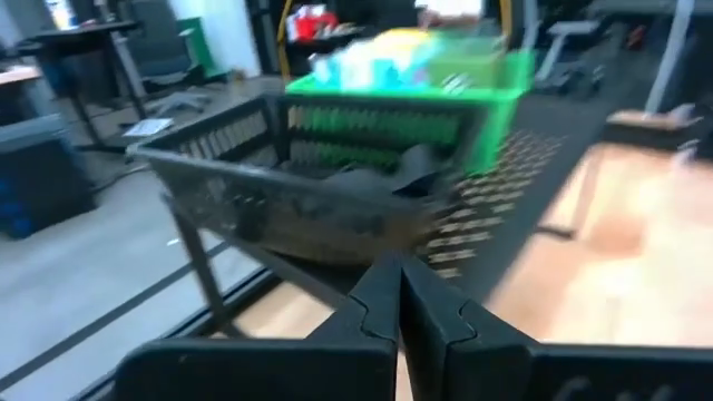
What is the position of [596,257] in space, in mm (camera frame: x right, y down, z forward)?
(258, 59, 388)

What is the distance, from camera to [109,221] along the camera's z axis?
2156mm

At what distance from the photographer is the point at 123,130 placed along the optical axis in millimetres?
3255

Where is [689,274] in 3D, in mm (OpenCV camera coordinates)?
(331, 71, 359)

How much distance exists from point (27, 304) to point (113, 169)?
1.42m

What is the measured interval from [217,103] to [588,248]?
423.8 centimetres

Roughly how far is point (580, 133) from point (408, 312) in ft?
0.94

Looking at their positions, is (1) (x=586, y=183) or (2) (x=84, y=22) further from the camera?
(2) (x=84, y=22)

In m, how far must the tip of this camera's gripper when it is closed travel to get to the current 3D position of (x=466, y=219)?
0.11

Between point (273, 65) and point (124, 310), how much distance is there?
395.5cm

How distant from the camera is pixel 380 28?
230.1cm

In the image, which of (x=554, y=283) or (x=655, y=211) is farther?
(x=655, y=211)

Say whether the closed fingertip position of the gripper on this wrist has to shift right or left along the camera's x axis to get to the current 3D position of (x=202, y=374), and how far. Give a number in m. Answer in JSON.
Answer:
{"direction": "left", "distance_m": 0.026}

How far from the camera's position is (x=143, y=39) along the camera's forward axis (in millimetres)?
3259

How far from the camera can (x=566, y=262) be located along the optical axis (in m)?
0.39

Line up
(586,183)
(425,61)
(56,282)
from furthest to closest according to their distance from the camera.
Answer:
(56,282) > (586,183) > (425,61)

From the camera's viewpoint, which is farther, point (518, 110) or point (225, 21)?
point (225, 21)

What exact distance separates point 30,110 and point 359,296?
9.830 ft

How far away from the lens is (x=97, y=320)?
150.2 centimetres

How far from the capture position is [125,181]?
2594 mm

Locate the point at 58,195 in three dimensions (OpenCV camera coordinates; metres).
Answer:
(-1.811, -0.050, 2.147)

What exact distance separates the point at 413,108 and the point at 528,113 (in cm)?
16.2

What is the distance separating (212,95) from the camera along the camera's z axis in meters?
4.28

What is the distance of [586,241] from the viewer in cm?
41.3

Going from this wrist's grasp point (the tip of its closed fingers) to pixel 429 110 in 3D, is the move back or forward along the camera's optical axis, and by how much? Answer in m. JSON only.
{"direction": "forward", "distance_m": 0.132}

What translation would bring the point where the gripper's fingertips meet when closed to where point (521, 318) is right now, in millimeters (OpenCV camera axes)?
(140, 86, 221)

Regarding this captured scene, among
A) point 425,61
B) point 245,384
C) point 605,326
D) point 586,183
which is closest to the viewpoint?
point 245,384
